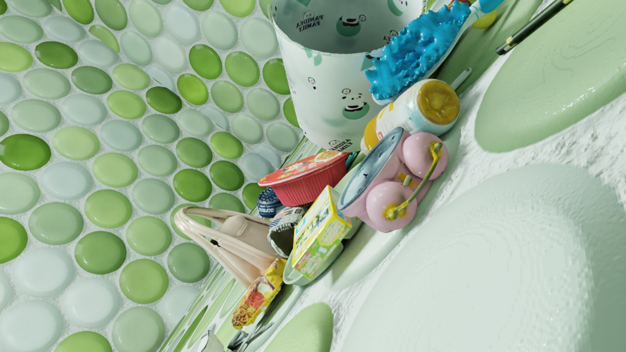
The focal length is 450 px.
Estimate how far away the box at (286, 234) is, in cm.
84.4
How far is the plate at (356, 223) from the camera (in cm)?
69.1
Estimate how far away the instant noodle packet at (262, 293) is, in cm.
75.8
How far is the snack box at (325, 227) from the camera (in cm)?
60.0
